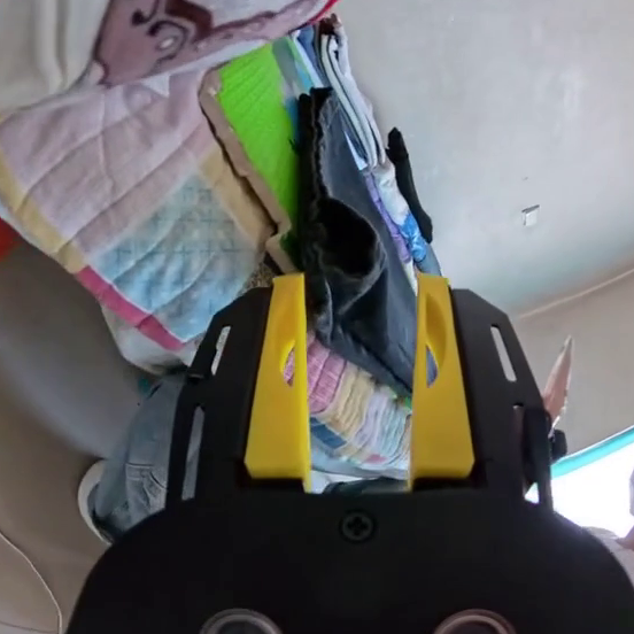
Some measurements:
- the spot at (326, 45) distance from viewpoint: 58cm
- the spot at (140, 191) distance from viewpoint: 17cm
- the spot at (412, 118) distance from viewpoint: 118cm
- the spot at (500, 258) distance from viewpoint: 190cm
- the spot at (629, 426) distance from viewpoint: 158cm
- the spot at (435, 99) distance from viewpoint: 110cm
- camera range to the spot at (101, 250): 17cm
